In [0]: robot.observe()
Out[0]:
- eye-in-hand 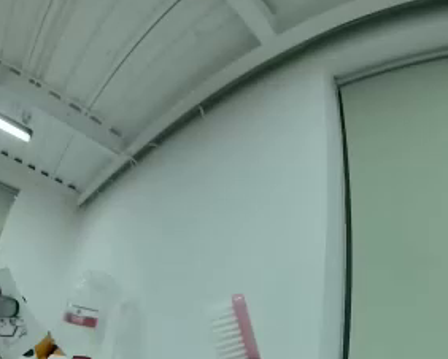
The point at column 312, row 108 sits 111.0 centimeters from the camera.
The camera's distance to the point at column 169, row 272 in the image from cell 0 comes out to 113.9 centimeters.
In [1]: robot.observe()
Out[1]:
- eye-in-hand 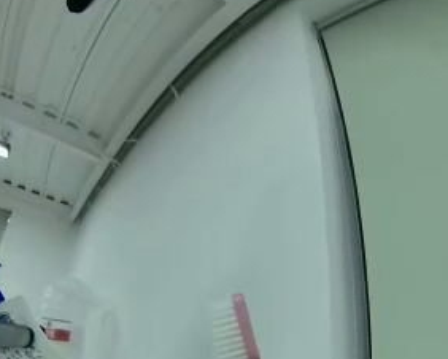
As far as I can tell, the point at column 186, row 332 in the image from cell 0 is 84.4 centimeters from the camera.
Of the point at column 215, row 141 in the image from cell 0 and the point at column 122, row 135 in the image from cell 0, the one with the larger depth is the point at column 122, row 135 in the image from cell 0.
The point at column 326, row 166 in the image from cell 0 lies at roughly 85.1 centimeters from the camera.
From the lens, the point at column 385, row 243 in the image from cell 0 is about 63.5 centimeters away.
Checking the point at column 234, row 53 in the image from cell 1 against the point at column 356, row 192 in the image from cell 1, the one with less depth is the point at column 356, row 192 in the image from cell 1.
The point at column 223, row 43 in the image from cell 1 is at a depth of 151.1 centimeters.
